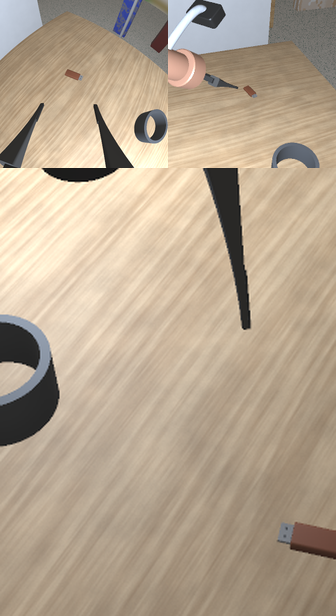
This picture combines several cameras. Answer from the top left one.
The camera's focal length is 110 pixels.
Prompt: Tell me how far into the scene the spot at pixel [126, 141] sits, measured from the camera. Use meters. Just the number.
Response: 0.248

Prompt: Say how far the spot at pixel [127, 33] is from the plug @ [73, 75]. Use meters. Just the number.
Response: 1.820

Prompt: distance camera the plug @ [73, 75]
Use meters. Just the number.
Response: 0.294

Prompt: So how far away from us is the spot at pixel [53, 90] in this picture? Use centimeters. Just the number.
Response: 28.0

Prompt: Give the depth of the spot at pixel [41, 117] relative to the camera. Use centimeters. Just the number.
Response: 25.0

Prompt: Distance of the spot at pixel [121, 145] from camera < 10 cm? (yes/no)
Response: no

